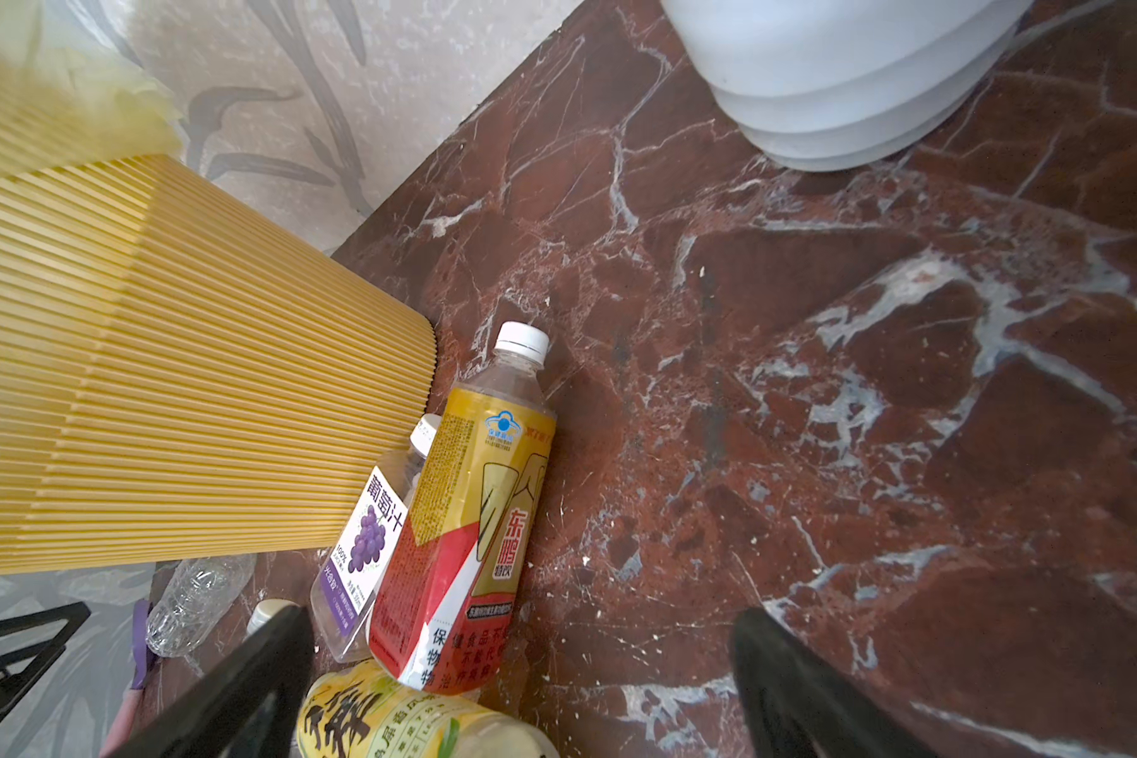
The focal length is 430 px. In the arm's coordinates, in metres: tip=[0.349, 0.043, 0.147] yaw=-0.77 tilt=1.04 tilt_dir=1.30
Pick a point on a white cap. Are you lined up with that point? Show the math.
White cap: at (520, 338)
Spot straight below the gripper: (700, 595)
Error right in the image ~ -0.066 m
Error up in the image ~ 0.125 m
Image right, in the arm's axes = (cos(yaw), sin(yaw)) = (cos(-0.77), sin(-0.77)) = (0.718, -0.696)
Image up, in the arm's axes = (-sin(yaw), cos(yaw)) = (0.696, 0.718)
Move = error right * image right + error up * image up = -0.066 * (0.718, -0.696) + 0.125 * (0.696, 0.718) = (0.040, 0.136) m
Goal = tip + move = (0.349, 0.043) + (0.040, 0.136) = (0.389, 0.179) m
Length of the move = sqrt(0.040**2 + 0.136**2) = 0.142 m
Lined up (within 0.02 m)? 0.142 >= 0.02, so no
